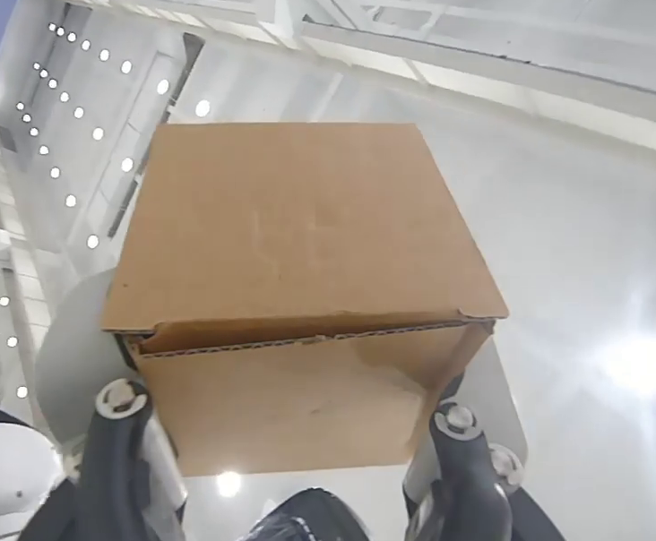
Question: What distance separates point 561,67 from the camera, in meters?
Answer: That's 5.108 m.

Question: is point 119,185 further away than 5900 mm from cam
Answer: Yep.

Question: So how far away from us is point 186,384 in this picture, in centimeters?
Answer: Somewhere near 9.2 cm.

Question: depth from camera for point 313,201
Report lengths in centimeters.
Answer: Maybe 10.9 cm.

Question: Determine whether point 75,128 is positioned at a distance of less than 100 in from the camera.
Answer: Nope.

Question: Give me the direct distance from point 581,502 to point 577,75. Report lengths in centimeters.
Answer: Close to 455.5 cm.

